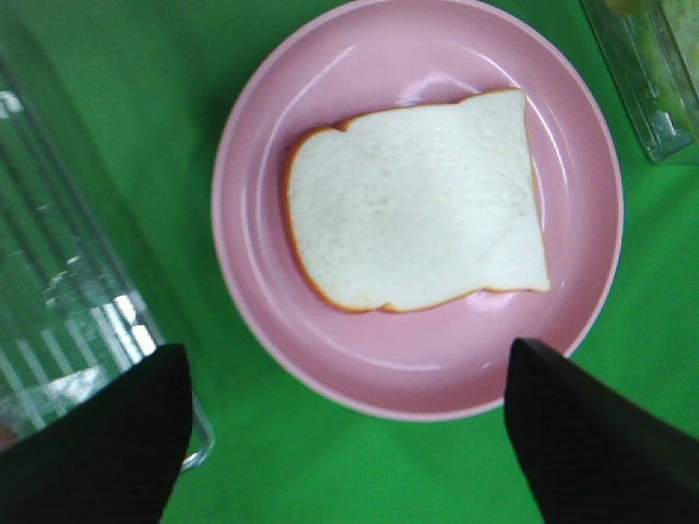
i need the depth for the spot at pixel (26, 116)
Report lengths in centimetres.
Roughly 24.2cm.
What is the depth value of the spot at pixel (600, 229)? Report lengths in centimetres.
About 29.1cm from the camera.
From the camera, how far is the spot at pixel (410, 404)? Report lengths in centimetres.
Approximately 26.8cm.
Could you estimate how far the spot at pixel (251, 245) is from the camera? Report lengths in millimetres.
I'd estimate 258mm.
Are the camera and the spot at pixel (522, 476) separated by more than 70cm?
No.
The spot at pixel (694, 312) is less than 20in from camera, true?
Yes.
